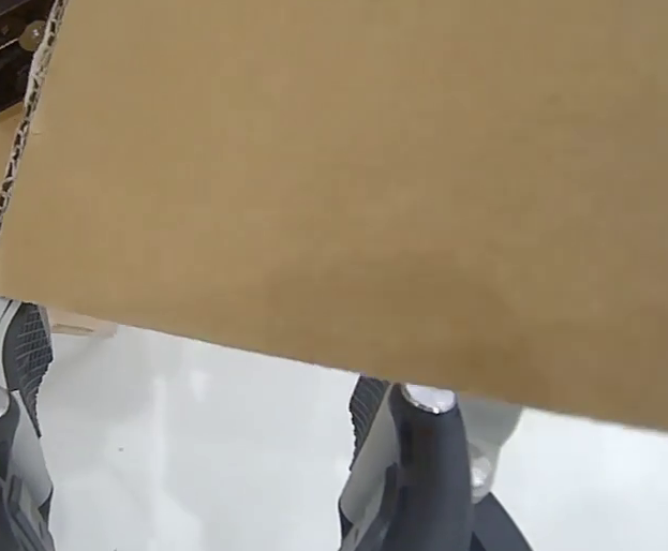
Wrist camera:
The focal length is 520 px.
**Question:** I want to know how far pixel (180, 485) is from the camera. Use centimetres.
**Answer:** 26.9 cm

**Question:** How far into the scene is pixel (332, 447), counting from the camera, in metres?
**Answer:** 0.290 m

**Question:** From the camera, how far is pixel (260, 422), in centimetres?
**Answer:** 28.2 cm

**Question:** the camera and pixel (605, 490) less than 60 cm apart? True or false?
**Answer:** true

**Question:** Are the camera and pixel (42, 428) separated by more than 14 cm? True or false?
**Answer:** true

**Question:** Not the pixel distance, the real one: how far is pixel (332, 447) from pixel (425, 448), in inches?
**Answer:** 8.4 in

